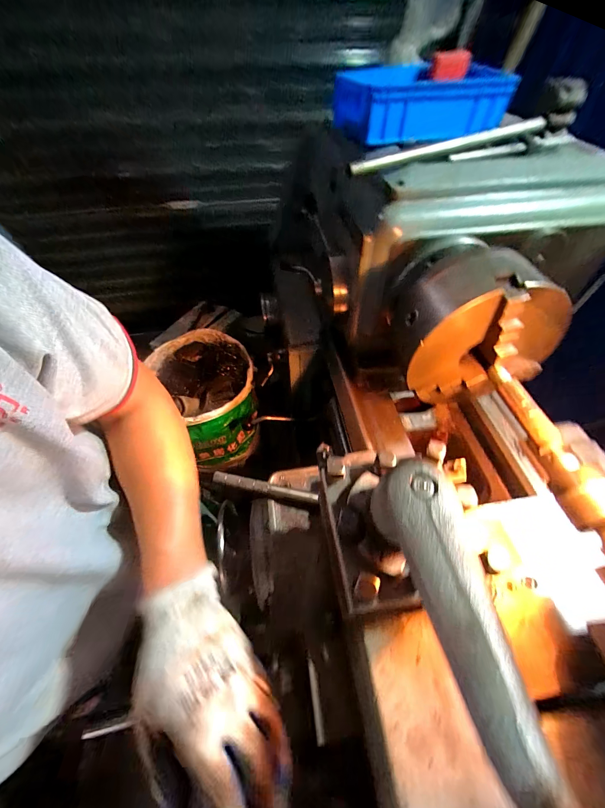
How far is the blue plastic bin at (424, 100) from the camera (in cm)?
60.2
